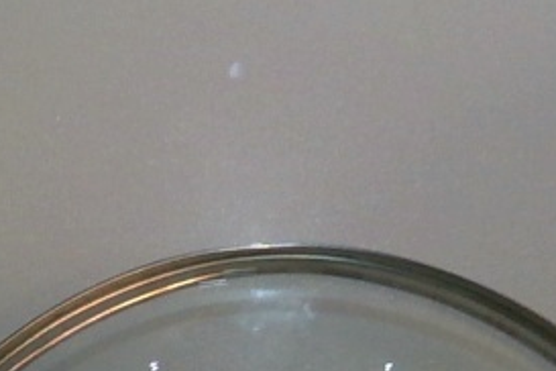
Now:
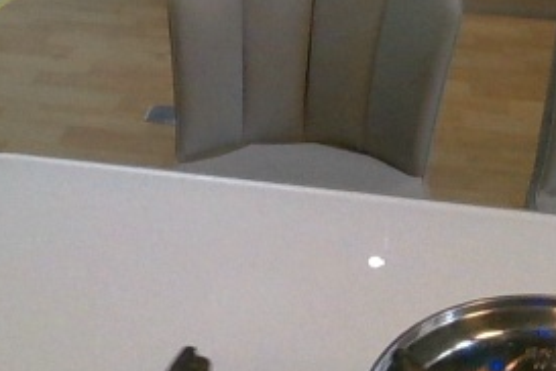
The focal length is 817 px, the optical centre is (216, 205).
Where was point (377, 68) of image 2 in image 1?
out of view
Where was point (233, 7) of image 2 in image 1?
out of view
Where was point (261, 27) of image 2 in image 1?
out of view
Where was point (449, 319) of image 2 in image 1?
out of view
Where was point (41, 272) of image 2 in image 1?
out of view
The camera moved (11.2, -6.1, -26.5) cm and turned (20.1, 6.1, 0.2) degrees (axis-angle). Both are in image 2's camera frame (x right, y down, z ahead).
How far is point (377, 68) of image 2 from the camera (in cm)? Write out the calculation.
Same point in image 1: out of view, so can't triangulate
Depth: about 141.3 cm
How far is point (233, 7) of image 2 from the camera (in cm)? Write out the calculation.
Same point in image 1: out of view, so can't triangulate
Depth: about 139.5 cm
